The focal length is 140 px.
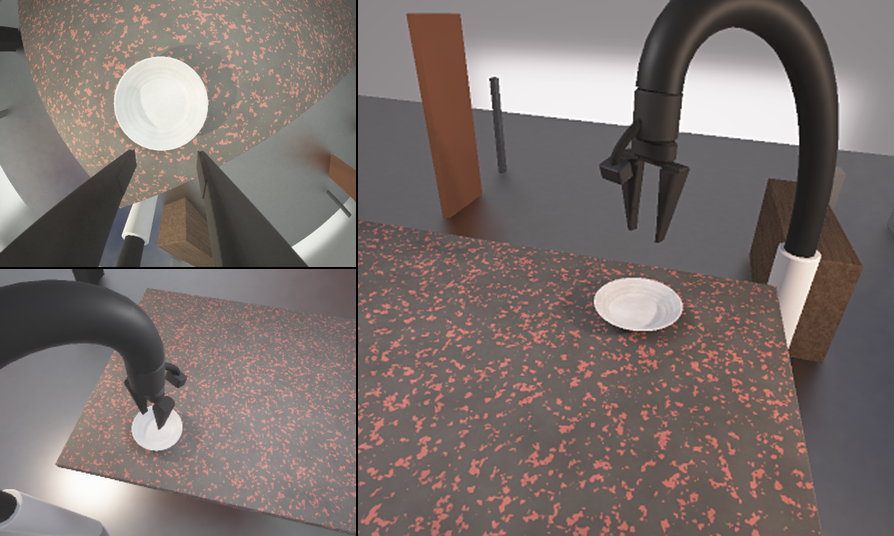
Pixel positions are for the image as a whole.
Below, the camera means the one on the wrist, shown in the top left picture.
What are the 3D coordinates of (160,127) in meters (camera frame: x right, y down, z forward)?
(-0.030, -0.010, 0.247)

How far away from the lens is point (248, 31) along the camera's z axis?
0.613 ft

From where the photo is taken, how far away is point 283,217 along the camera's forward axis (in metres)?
1.451

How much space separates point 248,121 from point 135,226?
0.429 meters

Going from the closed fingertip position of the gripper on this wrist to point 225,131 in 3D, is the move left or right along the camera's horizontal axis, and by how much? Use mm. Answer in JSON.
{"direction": "right", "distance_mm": 97}

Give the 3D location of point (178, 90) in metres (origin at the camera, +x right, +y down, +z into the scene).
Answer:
(0.001, -0.071, 0.225)

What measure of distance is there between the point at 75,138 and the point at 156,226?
1641 millimetres

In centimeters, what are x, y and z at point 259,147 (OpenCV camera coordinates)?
(70.0, 12.2, 108.4)

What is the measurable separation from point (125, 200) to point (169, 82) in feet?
0.952

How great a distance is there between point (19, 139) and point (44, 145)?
0.754 m

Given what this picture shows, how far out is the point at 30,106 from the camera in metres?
0.996

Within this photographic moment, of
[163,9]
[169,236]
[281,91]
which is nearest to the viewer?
[163,9]

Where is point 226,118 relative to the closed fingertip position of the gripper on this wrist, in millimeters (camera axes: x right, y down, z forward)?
(96, -49, 121)

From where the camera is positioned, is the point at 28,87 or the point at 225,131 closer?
the point at 225,131

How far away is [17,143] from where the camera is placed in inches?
46.53

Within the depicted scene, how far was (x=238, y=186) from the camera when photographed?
4.011 ft

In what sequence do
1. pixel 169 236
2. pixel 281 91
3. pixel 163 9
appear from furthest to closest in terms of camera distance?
pixel 169 236 > pixel 281 91 > pixel 163 9

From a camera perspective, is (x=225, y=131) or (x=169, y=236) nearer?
(x=225, y=131)

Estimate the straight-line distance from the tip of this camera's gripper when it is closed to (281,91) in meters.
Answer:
0.256

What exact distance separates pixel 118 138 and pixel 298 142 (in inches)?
60.36

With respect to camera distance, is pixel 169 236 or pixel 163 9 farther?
pixel 169 236

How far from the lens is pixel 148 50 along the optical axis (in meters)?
0.207

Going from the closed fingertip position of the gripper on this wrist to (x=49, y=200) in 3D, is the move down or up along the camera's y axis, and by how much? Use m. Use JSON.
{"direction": "down", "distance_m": 1.090}

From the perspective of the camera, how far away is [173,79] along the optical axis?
218 millimetres

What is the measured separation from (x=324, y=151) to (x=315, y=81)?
178.1 centimetres

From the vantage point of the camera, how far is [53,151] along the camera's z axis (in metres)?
1.171

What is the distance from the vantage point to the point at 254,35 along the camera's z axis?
18.9 centimetres
